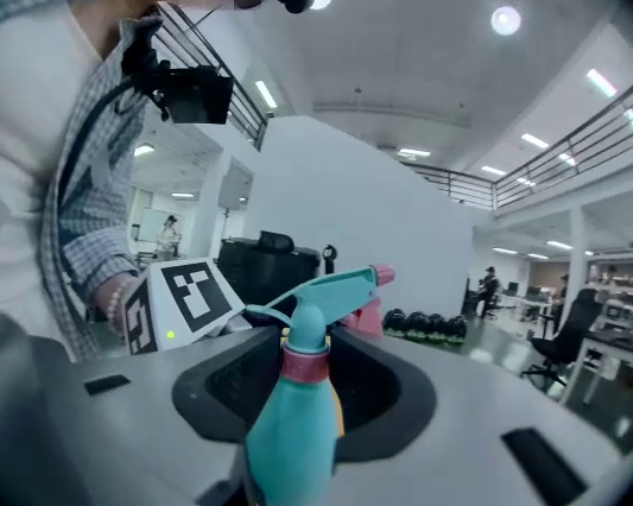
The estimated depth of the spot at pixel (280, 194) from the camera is 2.86 m.
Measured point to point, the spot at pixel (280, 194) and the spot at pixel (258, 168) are 0.76 m apart.
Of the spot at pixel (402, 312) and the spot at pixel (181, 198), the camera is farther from the spot at pixel (181, 198).
